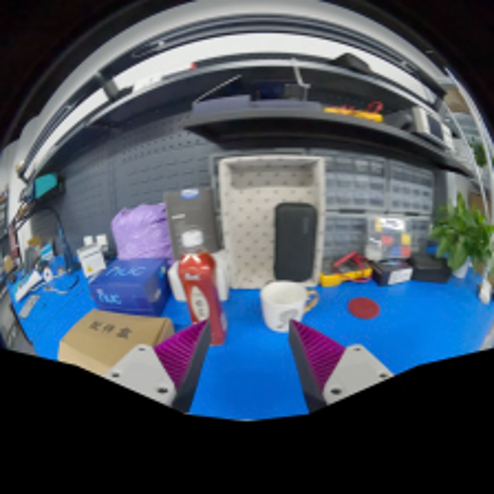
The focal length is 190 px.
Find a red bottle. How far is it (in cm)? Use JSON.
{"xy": [197, 265], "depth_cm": 28.3}
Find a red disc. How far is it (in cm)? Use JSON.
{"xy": [362, 307], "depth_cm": 39.6}
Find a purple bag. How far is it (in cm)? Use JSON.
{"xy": [142, 232], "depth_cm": 52.4}
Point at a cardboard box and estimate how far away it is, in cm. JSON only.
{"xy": [100, 338], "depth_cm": 25.3}
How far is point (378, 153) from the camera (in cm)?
57.4
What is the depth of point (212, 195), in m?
0.53
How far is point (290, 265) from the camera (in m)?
0.51
